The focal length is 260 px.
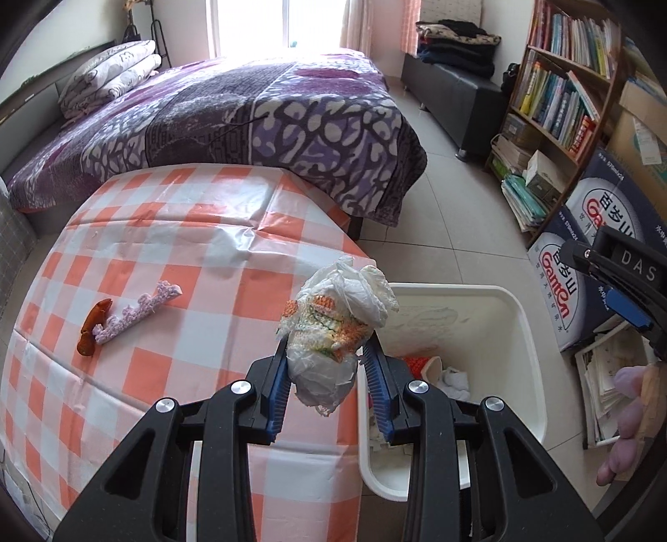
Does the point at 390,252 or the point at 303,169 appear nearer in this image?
the point at 303,169

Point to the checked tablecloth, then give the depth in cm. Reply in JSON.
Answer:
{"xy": [175, 250], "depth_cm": 28.7}

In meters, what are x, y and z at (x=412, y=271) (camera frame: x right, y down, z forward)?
(0.208, -0.012, 0.619)

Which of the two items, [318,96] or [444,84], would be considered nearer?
[318,96]

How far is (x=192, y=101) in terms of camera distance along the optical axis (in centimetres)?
42.5

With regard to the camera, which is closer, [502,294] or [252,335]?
[252,335]

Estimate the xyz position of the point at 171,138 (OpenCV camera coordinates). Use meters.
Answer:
(-0.324, -0.283, 0.401)

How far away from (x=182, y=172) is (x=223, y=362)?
36.7 centimetres

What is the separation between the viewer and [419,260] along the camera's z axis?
2.103 feet

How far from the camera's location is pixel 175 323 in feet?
0.78

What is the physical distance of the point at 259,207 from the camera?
0.34 metres

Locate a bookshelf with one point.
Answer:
[558, 96]

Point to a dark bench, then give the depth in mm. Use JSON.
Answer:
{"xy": [454, 92], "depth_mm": 870}

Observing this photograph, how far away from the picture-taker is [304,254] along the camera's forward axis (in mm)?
297

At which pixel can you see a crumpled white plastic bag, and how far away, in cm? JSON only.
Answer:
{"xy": [333, 329], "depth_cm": 10.6}

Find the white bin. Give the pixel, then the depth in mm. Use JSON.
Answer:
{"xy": [521, 317], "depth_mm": 256}

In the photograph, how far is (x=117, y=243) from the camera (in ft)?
0.95

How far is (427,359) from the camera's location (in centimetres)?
39.6

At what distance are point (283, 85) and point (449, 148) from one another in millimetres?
952

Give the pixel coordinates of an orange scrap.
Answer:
(92, 323)

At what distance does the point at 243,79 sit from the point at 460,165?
944 millimetres

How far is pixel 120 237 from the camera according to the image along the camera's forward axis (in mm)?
295

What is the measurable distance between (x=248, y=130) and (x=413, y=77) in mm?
1763
